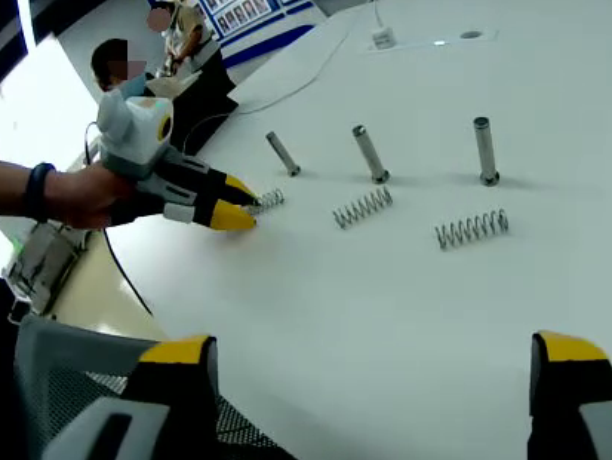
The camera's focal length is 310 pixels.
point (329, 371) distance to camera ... 7.7 in.
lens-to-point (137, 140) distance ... 9.9 in.
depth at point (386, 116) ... 13.8 in.
